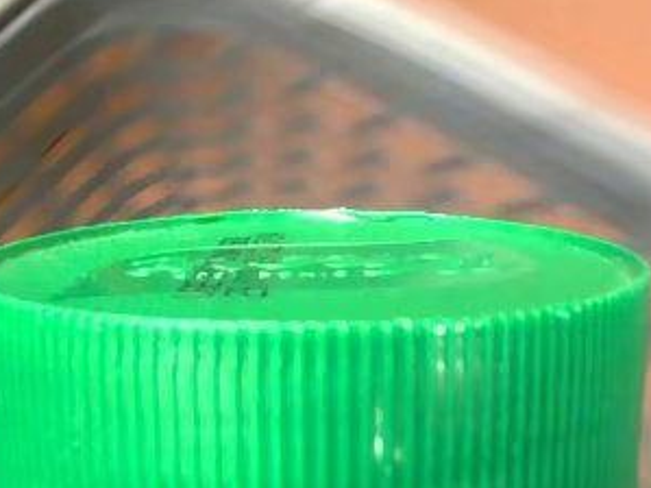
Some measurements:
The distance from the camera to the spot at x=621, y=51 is 48 cm.
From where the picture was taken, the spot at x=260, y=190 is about 37 cm away.
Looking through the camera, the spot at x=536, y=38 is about 51 cm away.
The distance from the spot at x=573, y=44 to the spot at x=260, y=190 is 27 cm.
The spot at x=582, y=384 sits 6 cm from the camera.
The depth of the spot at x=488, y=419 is 6 cm.
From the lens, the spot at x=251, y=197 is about 37 cm away.
